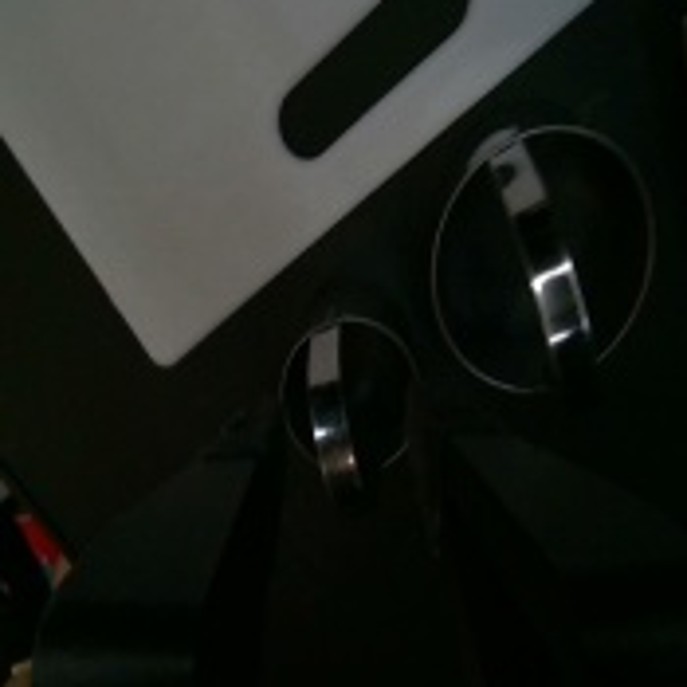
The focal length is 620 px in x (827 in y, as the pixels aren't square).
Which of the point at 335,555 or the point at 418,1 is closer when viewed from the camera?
the point at 418,1

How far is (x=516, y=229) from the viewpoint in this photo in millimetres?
189

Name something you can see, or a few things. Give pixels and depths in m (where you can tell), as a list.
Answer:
- small cookie cutter (335, 398): 0.219 m
- larger ring cutter (547, 249)
- white cutting board (166, 84): 0.248 m

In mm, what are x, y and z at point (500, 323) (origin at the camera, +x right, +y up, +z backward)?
(67, 6, -268)

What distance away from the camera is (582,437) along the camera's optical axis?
0.940ft

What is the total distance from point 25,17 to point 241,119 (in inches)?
3.65

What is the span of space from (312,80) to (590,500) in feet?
0.614

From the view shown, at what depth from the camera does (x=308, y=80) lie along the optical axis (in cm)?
24.4

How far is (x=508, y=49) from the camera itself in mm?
236

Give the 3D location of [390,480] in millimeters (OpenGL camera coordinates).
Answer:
(23, -50, -300)

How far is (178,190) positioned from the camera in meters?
0.261

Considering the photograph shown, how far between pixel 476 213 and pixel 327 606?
0.572ft

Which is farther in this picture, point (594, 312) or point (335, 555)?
point (335, 555)

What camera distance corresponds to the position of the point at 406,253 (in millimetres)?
264

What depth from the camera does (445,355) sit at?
0.278m

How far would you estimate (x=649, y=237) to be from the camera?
220 millimetres

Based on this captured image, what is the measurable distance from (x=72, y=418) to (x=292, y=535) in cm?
11.9
